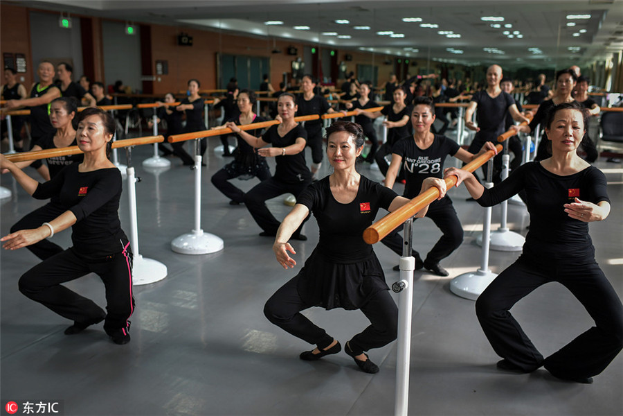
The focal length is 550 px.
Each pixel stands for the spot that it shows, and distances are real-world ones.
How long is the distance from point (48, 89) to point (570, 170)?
561cm

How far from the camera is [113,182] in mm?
2988

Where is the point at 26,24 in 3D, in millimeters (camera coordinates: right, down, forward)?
(-6856, -4407, 13305)

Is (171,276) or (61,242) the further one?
(61,242)

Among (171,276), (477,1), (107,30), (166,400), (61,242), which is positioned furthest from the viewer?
(107,30)

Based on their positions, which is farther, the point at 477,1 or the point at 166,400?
the point at 477,1

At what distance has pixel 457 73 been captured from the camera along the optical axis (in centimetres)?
1267

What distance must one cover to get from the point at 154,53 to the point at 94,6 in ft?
12.0

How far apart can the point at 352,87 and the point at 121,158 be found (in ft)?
17.3

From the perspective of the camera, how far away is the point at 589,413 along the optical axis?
8.04 ft

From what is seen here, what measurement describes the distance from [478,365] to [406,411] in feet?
2.98

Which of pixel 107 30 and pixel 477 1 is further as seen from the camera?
pixel 107 30

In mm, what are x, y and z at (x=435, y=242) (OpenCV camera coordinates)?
(1152, 319, 5152)

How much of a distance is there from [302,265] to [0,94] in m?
8.27

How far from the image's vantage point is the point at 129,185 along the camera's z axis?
13.3 feet

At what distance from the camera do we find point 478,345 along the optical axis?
311cm

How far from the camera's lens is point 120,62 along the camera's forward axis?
1591 cm

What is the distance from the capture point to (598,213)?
232 cm

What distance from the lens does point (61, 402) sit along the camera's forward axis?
250 centimetres

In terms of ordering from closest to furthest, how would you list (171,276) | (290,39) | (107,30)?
(171,276)
(290,39)
(107,30)

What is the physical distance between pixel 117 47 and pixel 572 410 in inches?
624

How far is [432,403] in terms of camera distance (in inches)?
99.3

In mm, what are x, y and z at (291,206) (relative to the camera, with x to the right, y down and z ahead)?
(-246, -13, 6660)
